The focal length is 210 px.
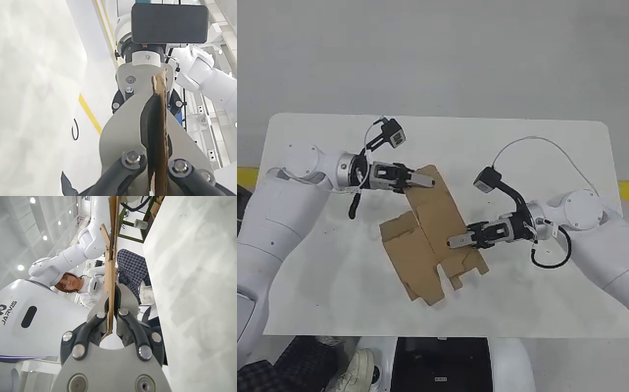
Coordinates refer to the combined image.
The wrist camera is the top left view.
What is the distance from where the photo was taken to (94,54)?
267.9 centimetres

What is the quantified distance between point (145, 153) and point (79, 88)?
0.54 meters

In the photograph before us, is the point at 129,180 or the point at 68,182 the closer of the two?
the point at 129,180

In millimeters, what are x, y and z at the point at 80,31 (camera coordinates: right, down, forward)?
(-397, -694, 2340)

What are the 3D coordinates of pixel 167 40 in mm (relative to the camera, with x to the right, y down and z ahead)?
(43, -51, 181)

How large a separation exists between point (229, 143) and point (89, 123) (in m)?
4.19

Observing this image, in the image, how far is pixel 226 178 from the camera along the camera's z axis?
17.11 inches

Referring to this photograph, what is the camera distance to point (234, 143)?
4.75 meters

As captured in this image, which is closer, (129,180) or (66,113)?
(129,180)

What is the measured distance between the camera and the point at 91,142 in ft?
7.13

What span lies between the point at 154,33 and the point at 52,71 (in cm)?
35.3

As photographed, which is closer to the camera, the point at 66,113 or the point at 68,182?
the point at 66,113

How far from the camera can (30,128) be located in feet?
1.27

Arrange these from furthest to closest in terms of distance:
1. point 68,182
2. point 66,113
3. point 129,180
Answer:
point 68,182, point 66,113, point 129,180

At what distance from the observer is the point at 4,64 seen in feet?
1.14

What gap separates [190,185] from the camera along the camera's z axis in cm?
7.5

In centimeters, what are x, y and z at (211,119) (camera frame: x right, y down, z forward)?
(257.3, 57.9, 544.9)

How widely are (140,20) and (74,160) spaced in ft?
5.71

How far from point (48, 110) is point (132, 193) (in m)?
0.40

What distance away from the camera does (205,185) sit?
0.07 metres

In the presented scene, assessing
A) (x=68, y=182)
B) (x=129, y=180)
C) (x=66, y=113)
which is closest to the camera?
(x=129, y=180)

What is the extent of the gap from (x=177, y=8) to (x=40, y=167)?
0.36 metres

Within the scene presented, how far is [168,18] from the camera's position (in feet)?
0.57
